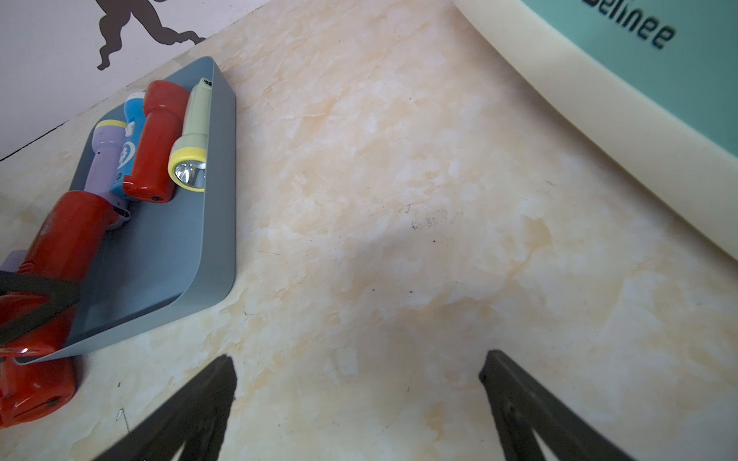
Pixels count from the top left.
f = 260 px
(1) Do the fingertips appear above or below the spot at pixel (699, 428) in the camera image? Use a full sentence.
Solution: In the camera image, the fingertips are above the spot at pixel (699, 428).
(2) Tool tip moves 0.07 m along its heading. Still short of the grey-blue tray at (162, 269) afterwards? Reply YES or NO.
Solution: YES.
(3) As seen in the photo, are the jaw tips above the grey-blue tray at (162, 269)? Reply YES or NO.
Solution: NO.
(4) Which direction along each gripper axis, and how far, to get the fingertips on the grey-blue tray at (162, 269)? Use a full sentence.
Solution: The hand-frame displacement from the fingertips to the grey-blue tray at (162, 269) is 0.190 m to the left, 0.058 m down and 0.137 m forward.
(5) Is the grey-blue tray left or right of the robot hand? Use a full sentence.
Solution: From the hand's current position, the grey-blue tray is to the left.
